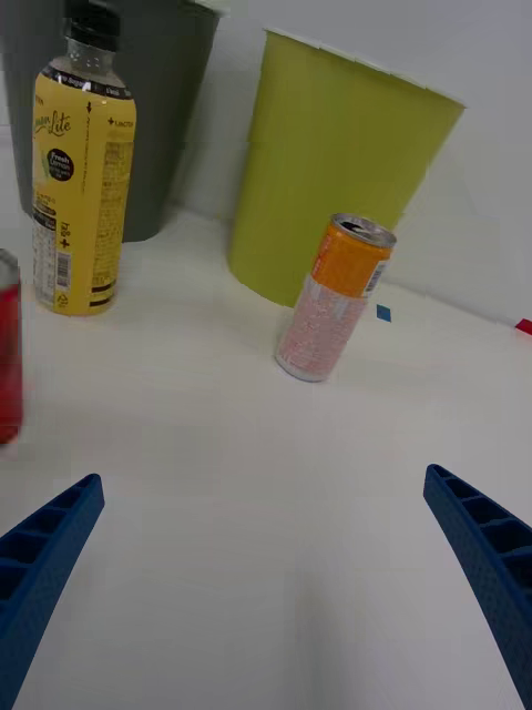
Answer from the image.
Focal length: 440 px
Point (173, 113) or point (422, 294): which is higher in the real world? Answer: It's point (173, 113).
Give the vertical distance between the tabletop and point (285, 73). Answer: It's 20.4 cm up.
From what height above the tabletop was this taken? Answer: The camera is at 22.1 cm.
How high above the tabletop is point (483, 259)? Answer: Its height is 7.8 cm.
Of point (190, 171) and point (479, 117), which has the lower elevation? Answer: It's point (190, 171).
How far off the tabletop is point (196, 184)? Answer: Its height is 3.9 cm.
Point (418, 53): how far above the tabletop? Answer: It's 25.9 cm up.
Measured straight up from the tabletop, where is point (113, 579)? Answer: Its height is 0.0 cm.
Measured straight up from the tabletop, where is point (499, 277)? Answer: Its height is 6.2 cm.
